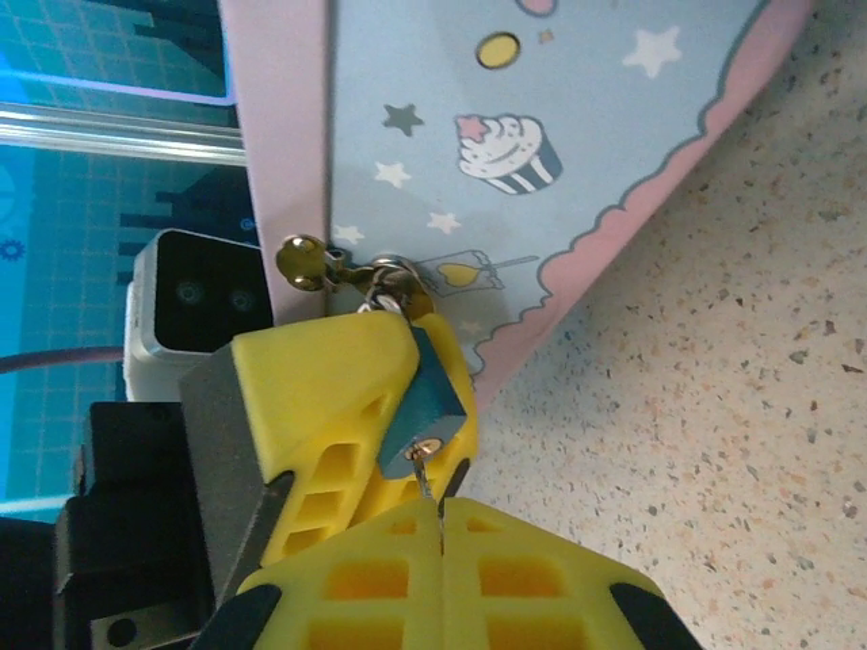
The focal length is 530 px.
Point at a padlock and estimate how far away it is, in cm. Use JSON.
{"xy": [430, 394], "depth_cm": 10.9}
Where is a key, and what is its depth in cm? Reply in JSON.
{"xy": [423, 477], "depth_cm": 11.5}
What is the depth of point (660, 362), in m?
0.17
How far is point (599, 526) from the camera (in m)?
0.20
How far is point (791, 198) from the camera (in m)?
0.13
